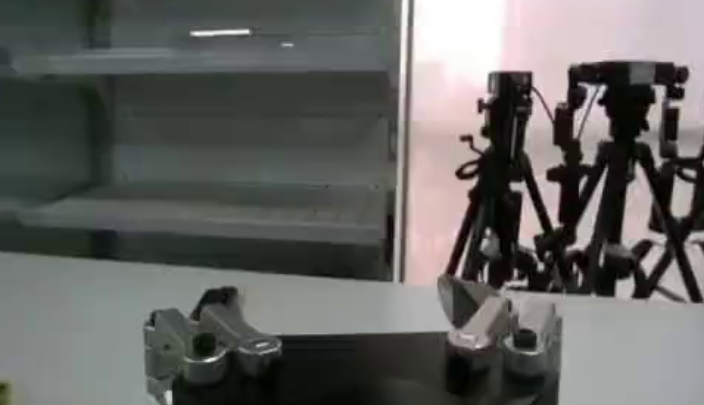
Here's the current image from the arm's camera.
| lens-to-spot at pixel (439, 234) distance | 1.4 metres. |
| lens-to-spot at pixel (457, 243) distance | 1.3 metres. |
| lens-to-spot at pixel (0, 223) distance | 1.1 metres. |
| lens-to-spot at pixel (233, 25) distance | 1.4 metres. |
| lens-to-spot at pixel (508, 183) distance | 1.0 metres. |
